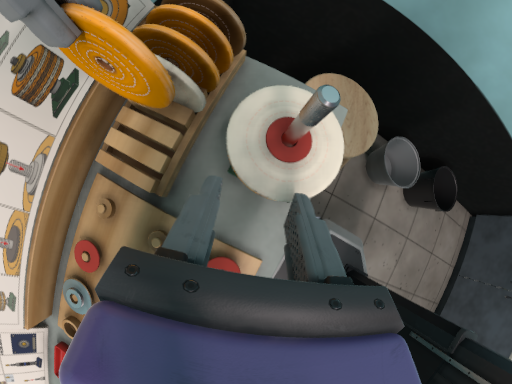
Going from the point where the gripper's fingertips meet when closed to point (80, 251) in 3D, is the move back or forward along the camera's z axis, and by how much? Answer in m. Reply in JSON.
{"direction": "forward", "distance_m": 0.041}

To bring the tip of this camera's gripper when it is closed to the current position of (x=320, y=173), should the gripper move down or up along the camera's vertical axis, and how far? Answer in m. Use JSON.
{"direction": "up", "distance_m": 0.022}

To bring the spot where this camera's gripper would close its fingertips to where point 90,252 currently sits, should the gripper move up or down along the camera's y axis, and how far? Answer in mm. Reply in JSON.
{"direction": "down", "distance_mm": 59}

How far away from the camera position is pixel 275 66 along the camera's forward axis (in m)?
1.03

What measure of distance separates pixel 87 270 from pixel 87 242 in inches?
1.31

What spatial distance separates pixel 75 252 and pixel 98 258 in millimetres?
35

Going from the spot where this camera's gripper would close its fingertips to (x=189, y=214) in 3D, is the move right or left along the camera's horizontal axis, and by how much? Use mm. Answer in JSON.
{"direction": "left", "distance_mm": 30}

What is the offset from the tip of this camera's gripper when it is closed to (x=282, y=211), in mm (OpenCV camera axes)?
(29, 14, 86)

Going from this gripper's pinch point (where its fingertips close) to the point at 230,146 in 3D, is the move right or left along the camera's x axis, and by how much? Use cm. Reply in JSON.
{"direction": "left", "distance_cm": 1.9}

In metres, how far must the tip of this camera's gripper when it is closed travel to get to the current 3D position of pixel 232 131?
0.06

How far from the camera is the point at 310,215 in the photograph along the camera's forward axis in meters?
0.12

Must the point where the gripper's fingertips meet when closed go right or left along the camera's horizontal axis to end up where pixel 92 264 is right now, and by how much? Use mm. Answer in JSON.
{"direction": "left", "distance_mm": 180}

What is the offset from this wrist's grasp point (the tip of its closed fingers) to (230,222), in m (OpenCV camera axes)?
(-0.026, 0.025, 0.080)

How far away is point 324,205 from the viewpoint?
1093mm

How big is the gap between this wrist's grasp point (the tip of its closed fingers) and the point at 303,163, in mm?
55

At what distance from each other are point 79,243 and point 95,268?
34 mm

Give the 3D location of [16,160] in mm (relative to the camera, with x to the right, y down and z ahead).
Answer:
(-213, -28, 118)

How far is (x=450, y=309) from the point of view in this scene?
1.00m

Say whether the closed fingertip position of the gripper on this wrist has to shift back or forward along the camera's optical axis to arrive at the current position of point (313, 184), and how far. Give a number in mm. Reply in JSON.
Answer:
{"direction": "forward", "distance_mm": 24}

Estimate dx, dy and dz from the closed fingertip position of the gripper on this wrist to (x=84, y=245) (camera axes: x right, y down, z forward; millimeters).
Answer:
(-189, 52, 42)
